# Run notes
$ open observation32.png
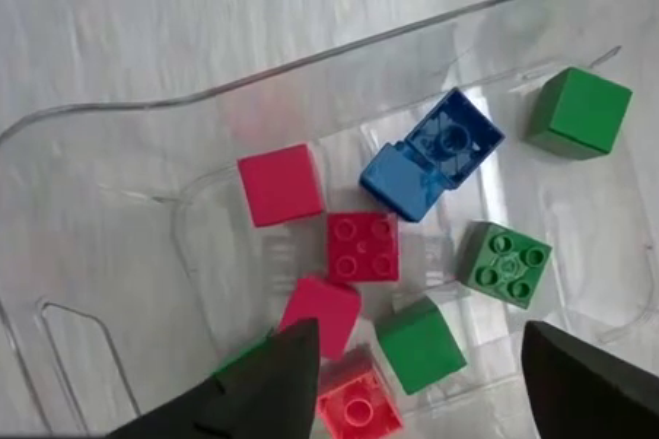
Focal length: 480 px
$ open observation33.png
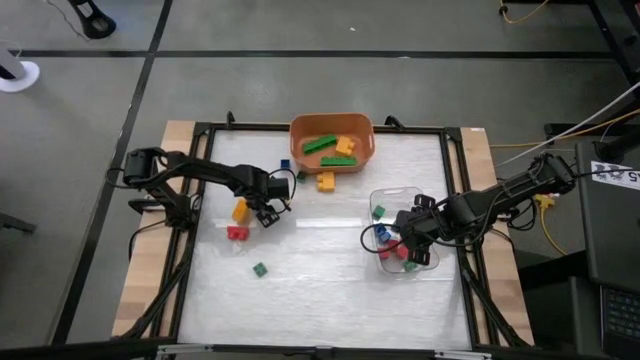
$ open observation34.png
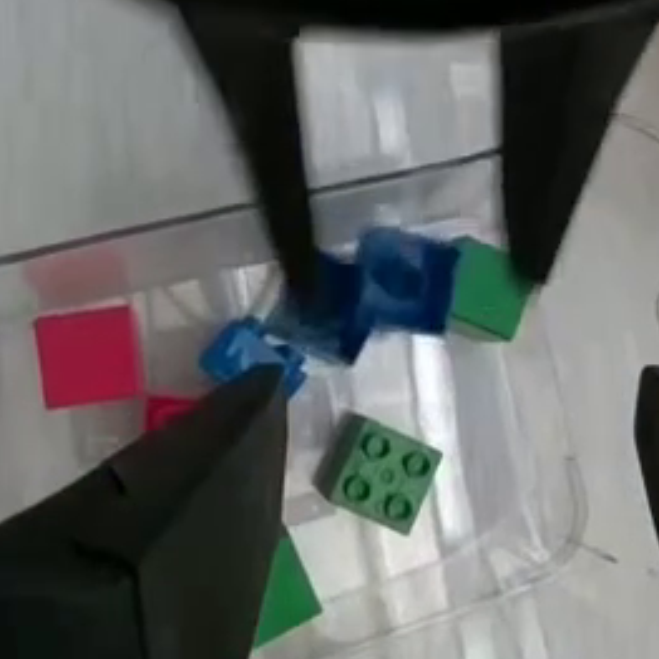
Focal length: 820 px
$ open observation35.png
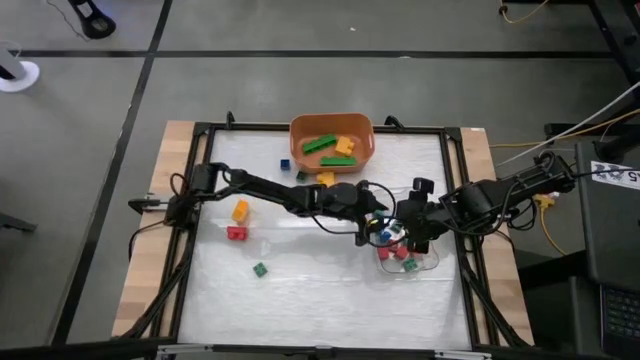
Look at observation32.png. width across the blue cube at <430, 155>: 0.033 m.
